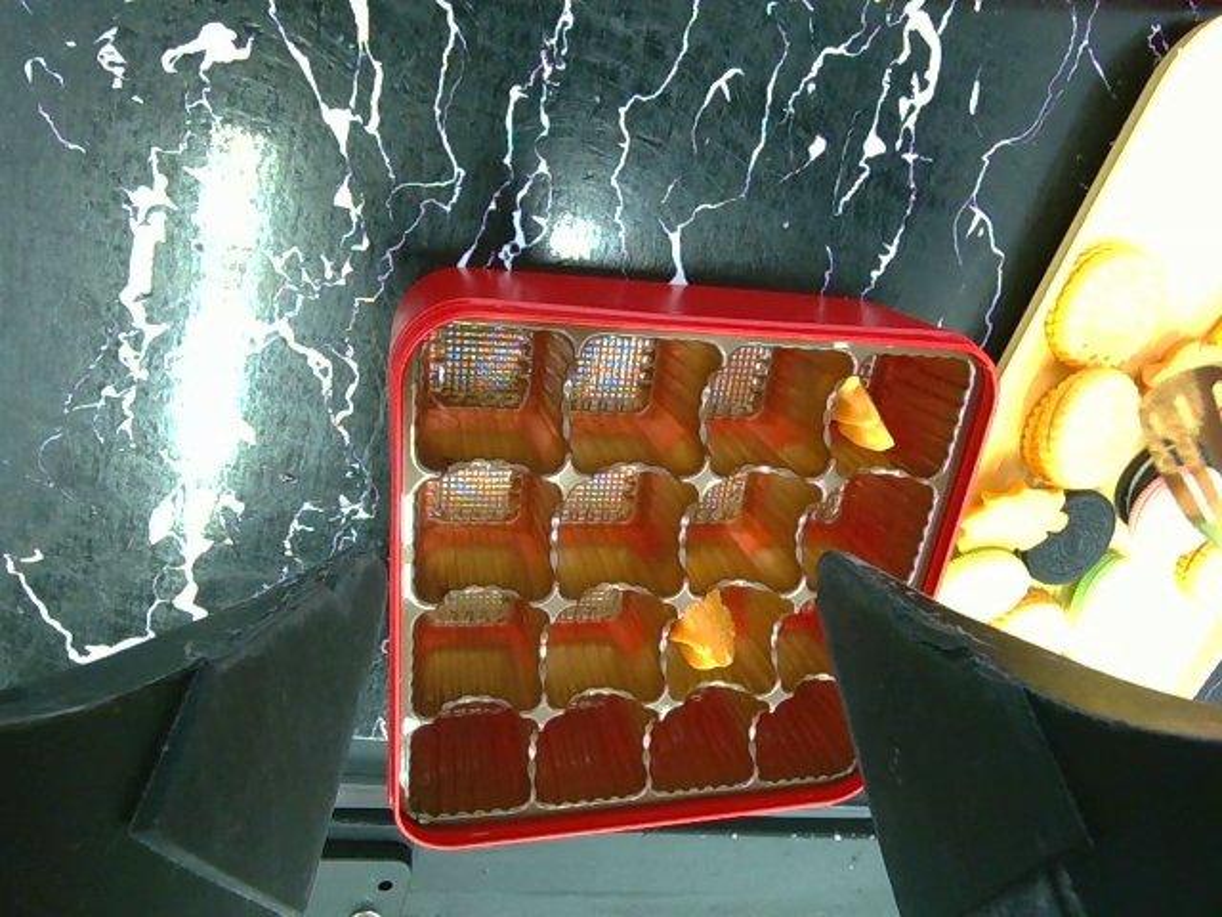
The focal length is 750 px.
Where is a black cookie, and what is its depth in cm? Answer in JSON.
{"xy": [1062, 558], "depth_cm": 32.6}
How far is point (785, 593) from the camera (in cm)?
25.5
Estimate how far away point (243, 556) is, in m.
0.253
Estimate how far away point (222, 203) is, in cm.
21.1
